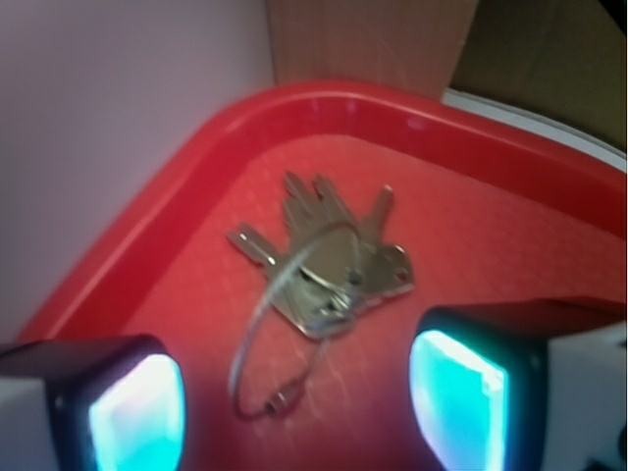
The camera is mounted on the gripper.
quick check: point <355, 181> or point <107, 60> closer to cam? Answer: point <107, 60>
